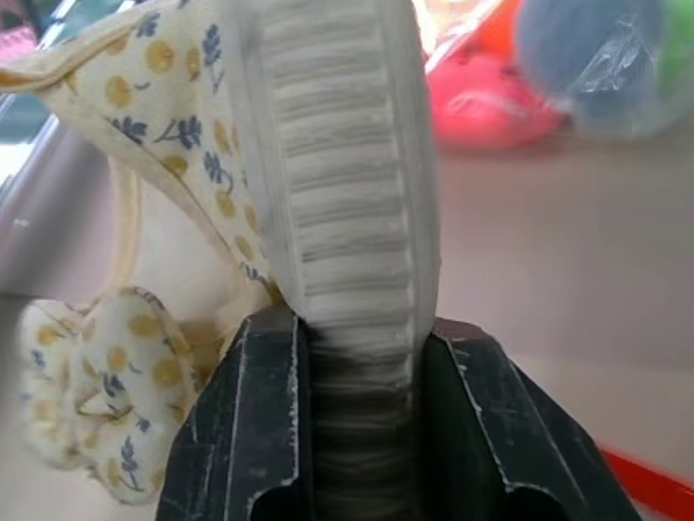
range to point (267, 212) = 83mm
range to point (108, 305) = 102mm
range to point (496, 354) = 75mm
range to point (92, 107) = 103mm
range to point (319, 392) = 82mm
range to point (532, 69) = 348mm
